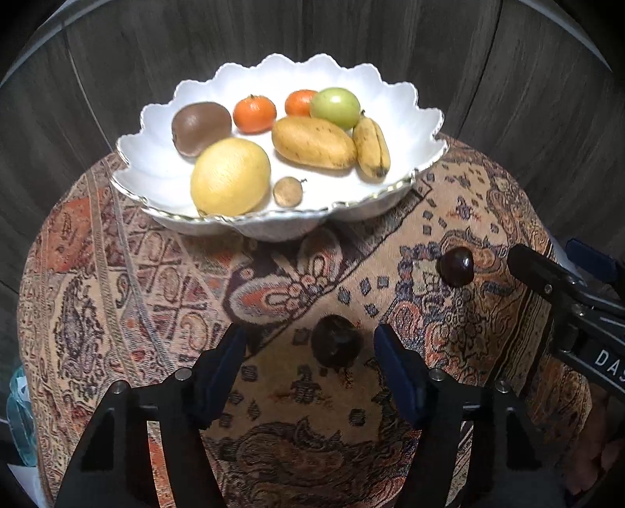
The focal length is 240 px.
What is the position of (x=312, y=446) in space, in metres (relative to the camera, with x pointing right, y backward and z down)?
(0.002, -0.107, 0.101)

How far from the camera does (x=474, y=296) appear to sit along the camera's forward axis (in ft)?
0.49

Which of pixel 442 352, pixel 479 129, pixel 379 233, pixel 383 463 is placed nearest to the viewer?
pixel 383 463

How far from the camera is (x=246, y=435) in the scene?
0.358 feet

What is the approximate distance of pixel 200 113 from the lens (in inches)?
6.76

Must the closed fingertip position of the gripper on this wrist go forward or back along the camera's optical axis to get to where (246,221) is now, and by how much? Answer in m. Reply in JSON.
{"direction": "back", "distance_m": 0.031}

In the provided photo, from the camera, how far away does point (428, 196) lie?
0.20 meters

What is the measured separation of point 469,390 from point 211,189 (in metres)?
0.16

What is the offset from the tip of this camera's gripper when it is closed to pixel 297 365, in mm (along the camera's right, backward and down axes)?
(-7, 0, 23)

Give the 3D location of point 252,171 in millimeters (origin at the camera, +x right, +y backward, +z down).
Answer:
(-36, -142, -59)

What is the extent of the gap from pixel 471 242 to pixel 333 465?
0.645ft

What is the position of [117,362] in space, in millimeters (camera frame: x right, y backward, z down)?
(-137, -121, 70)

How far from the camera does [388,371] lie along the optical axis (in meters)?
0.09

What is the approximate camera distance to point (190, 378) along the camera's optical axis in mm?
69

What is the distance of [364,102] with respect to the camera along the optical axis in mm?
222

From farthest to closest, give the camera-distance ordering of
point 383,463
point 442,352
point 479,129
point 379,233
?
point 479,129 > point 379,233 > point 442,352 > point 383,463

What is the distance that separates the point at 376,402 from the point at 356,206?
4.29 inches

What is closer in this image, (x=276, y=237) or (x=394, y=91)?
(x=276, y=237)

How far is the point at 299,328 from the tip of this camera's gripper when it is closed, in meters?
0.01

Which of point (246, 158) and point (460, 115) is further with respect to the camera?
point (460, 115)

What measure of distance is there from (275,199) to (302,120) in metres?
0.08

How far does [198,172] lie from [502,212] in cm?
28.2

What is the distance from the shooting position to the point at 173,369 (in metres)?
0.12

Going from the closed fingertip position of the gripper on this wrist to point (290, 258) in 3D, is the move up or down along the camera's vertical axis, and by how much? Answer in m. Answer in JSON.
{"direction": "up", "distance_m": 0.039}

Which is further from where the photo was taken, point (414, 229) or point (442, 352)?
point (414, 229)

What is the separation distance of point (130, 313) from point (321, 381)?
143mm

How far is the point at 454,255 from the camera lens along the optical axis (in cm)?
14.4
